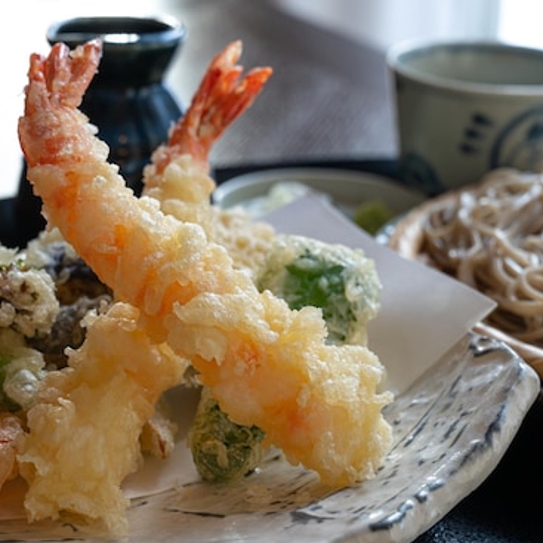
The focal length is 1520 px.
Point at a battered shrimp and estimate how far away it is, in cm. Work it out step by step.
Position in the image: (201, 290)
Edge pixels: (28, 77), (370, 472)
Apparent size = √((370 - 28)² + (472 - 77)²) = 522 px
Actual size ≈ 14.7 cm
Distance from the camera = focal length · actual size / apparent size = 1520 · 14.7 / 522 = 42.8 cm
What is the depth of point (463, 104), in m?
0.623
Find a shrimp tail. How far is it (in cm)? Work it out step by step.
Position in the image: (213, 107)
Edge pixels: (160, 172), (240, 42)
Apparent size = √((240 - 160)² + (172 - 42)²) = 153 px
Actual size ≈ 4.9 cm
Distance from the camera = focal length · actual size / apparent size = 1520 · 4.9 / 153 = 48.7 cm
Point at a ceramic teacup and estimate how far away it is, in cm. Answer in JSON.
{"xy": [484, 108], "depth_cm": 62.1}
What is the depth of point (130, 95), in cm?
55.3
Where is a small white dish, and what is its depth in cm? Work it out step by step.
Position in the image: (318, 184)
Edge pixels: (216, 187), (425, 197)
Apparent size = √((425 - 216)² + (197 - 187)²) = 209 px
Actual size ≈ 8.9 cm
Distance from the camera = focal length · actual size / apparent size = 1520 · 8.9 / 209 = 64.7 cm
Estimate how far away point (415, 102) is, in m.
0.637
